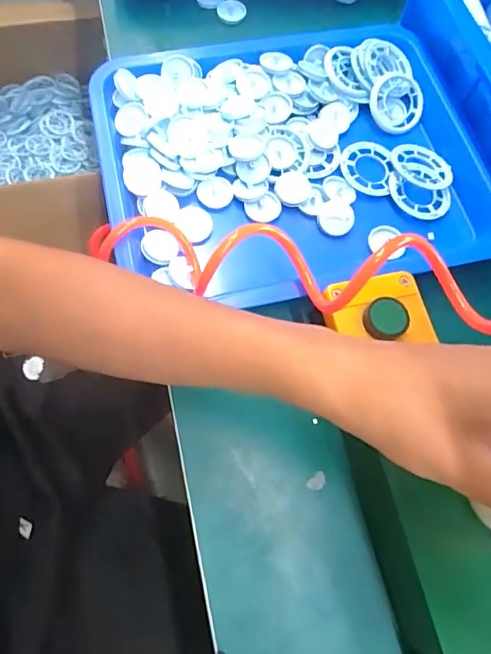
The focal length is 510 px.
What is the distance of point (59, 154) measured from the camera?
39.59 inches

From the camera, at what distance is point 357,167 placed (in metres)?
0.456

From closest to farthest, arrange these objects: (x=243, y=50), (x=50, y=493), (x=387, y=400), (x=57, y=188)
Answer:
(x=387, y=400)
(x=243, y=50)
(x=50, y=493)
(x=57, y=188)

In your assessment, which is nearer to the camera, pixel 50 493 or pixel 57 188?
pixel 50 493

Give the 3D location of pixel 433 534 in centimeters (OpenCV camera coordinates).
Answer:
(10.5, 11.4, 31.5)

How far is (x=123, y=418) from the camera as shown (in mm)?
607

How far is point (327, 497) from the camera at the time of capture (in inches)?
15.07

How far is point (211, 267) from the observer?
352 mm

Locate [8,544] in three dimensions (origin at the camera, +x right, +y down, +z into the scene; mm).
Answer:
(-224, 200, 497)

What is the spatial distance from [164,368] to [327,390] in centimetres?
9.9

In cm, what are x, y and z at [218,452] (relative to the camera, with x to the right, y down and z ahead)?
(-2.1, 8.7, 38.4)

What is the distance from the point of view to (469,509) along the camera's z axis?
0.324 m

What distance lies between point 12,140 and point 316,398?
3.207 ft

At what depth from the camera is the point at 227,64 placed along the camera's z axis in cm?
45.0

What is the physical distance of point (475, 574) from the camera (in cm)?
31.8

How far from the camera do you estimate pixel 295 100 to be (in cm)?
44.9

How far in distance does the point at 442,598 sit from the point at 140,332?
0.223 meters

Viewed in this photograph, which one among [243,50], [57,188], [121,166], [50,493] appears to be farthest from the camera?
[57,188]

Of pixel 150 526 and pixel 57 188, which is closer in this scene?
pixel 150 526

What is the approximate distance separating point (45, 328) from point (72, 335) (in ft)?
0.060

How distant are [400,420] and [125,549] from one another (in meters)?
0.390

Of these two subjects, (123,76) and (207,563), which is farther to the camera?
(123,76)

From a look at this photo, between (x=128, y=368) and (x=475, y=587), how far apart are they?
0.232m
